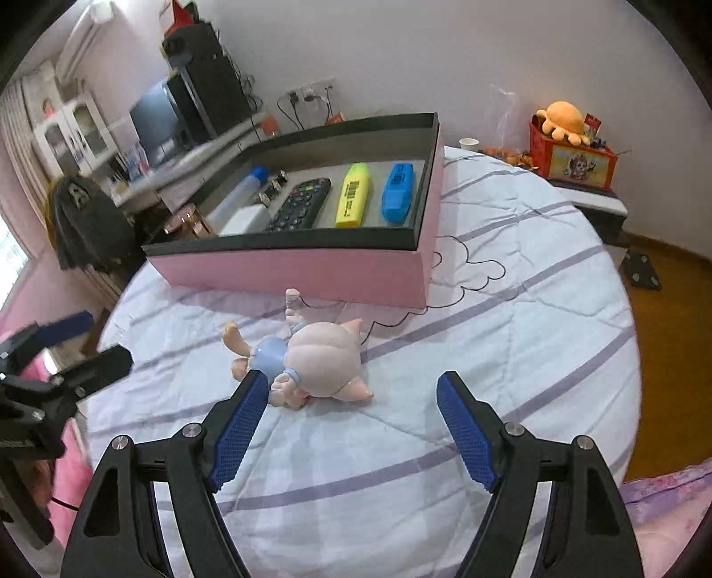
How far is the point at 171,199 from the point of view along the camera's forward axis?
0.88 m

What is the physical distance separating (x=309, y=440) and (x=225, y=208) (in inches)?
11.12

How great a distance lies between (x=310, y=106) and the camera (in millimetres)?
950

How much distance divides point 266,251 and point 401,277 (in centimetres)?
8.5

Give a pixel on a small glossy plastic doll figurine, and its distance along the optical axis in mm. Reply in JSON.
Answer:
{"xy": [312, 360], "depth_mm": 125}

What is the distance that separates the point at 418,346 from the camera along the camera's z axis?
0.486 feet

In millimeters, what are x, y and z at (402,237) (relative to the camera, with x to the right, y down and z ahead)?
(25, -33, 129)

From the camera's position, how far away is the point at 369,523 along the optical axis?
0.311 ft

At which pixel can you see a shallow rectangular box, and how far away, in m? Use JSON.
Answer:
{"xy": [312, 271], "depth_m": 0.169}

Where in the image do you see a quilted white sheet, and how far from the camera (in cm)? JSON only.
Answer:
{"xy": [512, 311], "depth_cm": 14.3}

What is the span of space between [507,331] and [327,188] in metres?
0.23

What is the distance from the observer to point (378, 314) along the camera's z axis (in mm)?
169

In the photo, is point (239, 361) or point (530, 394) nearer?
point (530, 394)

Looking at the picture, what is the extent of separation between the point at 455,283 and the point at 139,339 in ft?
0.96

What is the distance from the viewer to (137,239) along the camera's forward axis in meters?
1.03

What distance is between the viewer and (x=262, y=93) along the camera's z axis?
93.9cm

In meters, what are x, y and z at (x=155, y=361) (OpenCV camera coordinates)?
(-0.175, 0.050, 0.195)

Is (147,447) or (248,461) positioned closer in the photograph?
(147,447)

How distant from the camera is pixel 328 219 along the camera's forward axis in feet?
0.81

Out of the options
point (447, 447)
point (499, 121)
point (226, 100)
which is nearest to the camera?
point (447, 447)
